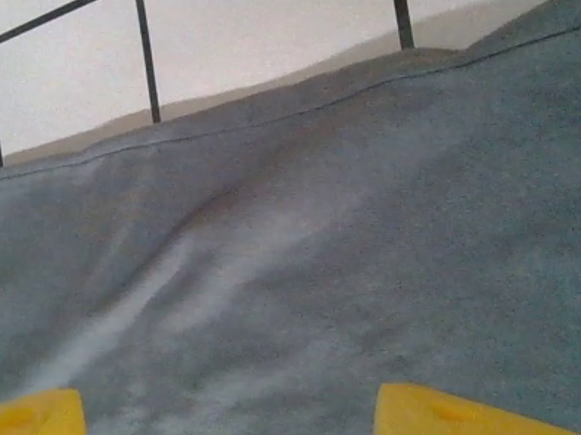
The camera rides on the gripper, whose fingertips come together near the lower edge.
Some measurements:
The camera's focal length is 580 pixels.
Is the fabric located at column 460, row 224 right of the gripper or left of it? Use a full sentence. Measured against the claw, the fabric located at column 460, row 224 lies right.
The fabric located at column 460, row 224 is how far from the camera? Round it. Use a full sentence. The estimated depth of the fabric located at column 460, row 224 from the camera is 0.17 meters.
